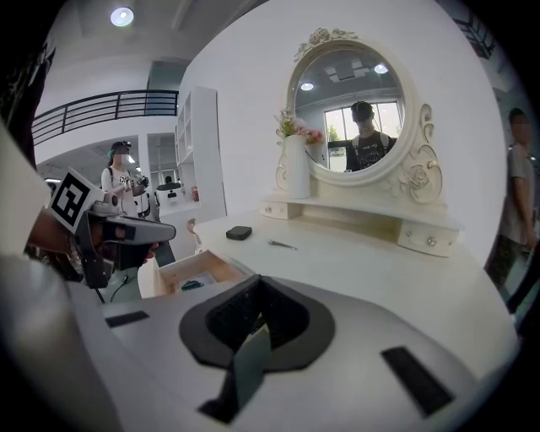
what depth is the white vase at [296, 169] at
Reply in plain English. The distance from the camera to the white vase at [296, 169] is 45.3 centimeters.
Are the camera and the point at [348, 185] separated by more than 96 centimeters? no
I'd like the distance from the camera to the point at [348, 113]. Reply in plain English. The camera depth at the point at [348, 113] is 34.9 centimeters.
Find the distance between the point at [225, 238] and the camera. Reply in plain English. From where the picture was taken, the point at [225, 238] is about 40.2 centimeters away.
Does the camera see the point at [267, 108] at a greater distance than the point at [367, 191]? yes
